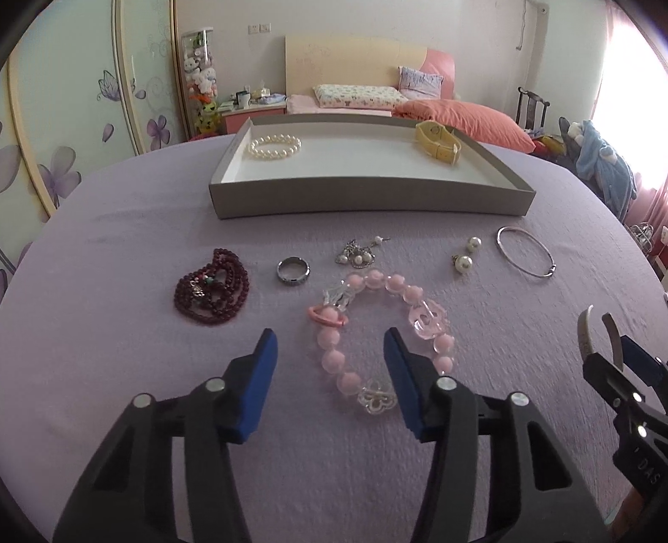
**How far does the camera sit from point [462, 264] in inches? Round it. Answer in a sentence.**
Point [462, 264] sits about 7 inches away.

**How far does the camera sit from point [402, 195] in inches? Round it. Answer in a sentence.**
Point [402, 195] sits about 8 inches away.

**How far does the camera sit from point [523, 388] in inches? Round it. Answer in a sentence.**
Point [523, 388] sits about 5 inches away.

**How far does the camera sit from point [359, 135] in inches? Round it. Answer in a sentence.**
Point [359, 135] sits about 13 inches away.

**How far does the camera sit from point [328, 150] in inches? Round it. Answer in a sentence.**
Point [328, 150] sits about 12 inches away.

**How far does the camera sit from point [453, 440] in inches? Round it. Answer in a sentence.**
Point [453, 440] sits about 2 inches away.

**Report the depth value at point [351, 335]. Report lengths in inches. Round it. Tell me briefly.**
6 inches from the camera.

